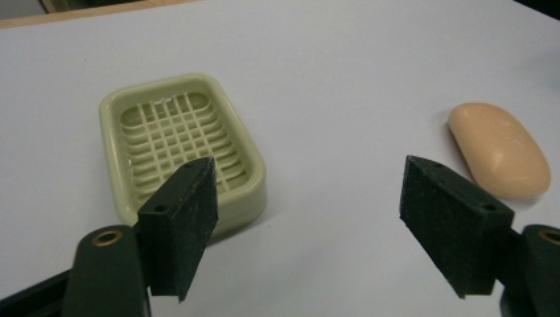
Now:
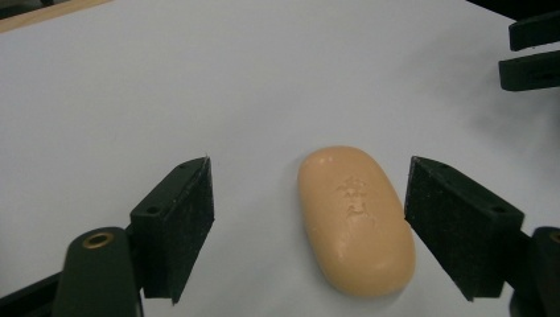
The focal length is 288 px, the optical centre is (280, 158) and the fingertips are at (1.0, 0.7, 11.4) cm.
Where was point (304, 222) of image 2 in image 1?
[458, 145]
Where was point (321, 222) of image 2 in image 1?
[479, 142]
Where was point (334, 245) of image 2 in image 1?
[492, 155]
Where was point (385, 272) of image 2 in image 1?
[526, 183]
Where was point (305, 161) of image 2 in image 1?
[454, 110]
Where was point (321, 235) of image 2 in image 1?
[479, 149]
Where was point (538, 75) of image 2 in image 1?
out of view
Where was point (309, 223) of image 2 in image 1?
[468, 143]
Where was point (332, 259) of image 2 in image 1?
[489, 165]
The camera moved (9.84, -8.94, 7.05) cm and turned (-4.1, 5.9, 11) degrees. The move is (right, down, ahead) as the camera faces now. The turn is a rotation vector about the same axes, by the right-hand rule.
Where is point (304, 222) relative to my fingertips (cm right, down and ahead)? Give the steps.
Same point in image 1: (458, 145)
Lens distortion: small
With the camera's turn undone = (458, 145) rotated by (4.1, -5.9, -11) degrees = (414, 96)
Parallax in y = 96 - 222 = -126 px
Pixels from centre = 96 - 158 = -62 px
Depth = (focal length × move down - pixels from centre × move ahead) / parallax = (288 × (-8.94) - (-62) × 7.05) / (-126) = (-2574.72 - (-437.1)) / (-126) = -2137.62 / (-126) = 17.0 cm
Right of the camera = (x - centre x) × depth / focal length = (304 - 280) × 17.0 / 288 = 1.4 cm
Down from the camera = (y - centre y) × depth / focal length = (222 - 158) × 17.0 / 288 = 3.8 cm
From the fingertips = (right, down, depth) - fingertips = (1.4, 3.8, 17.0) - (1.0, 0.7, 11.4) = (0.4, 3.1, 5.6) cm
Between the fingers? no
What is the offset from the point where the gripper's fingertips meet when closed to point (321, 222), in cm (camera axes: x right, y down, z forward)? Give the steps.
Same point in image 1: (479, 142)
Lens distortion: small
With the camera's turn undone = (479, 142) rotated by (4.1, -5.9, -11) degrees = (432, 90)
Parallax in y = 90 - 222 = -132 px
Pixels from centre = 90 - 158 = -68 px
Depth = (focal length × move down - pixels from centre × move ahead) / parallax = (288 × (-8.94) - (-68) × 7.05) / (-132) = (-2574.72 - (-479.4)) / (-132) = -2095.32 / (-132) = 15.9 cm
Right of the camera = (x - centre x) × depth / focal length = (321 - 280) × 15.9 / 288 = 2.3 cm
Down from the camera = (y - centre y) × depth / focal length = (222 - 158) × 15.9 / 288 = 3.5 cm
From the fingertips = (right, down, depth) - fingertips = (2.3, 3.5, 15.9) - (1.0, 0.7, 11.4) = (1.3, 2.8, 4.5) cm
Between the fingers? no
